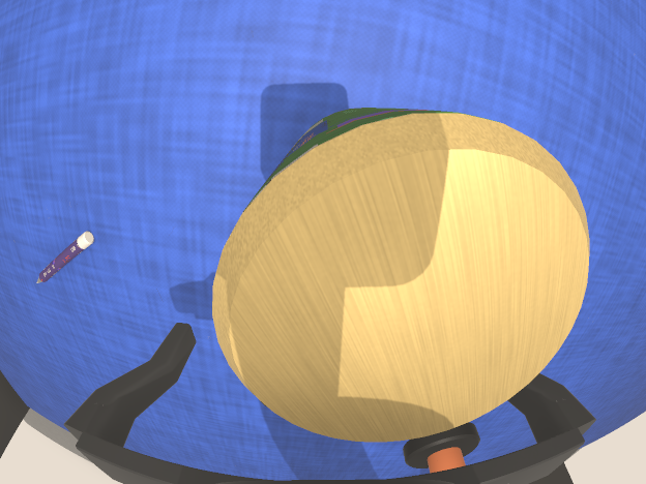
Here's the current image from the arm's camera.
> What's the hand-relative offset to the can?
0.009 meters to the right / 0.057 meters up / 0.047 meters back
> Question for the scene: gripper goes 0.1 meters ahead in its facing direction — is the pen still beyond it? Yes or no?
No
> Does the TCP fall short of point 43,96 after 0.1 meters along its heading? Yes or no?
No
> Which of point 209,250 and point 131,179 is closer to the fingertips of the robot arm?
Point 209,250
